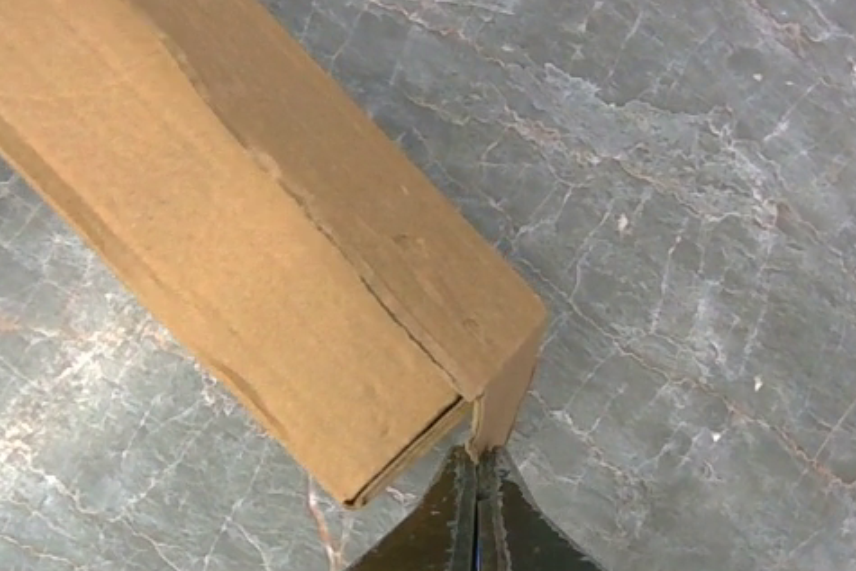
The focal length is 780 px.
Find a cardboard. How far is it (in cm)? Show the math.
Position in the image: (94, 45)
Opposite edges: (92, 243), (297, 43)
Size in the image = √((297 - 92)² + (243 - 43)²) = 286 px
Actual size ≈ 6.1 cm
Depth = focal length · actual size / size in the image = 780 · 6.1 / 286 = 16.6 cm
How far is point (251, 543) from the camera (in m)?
0.247
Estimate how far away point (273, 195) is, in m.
0.159
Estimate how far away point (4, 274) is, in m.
0.240
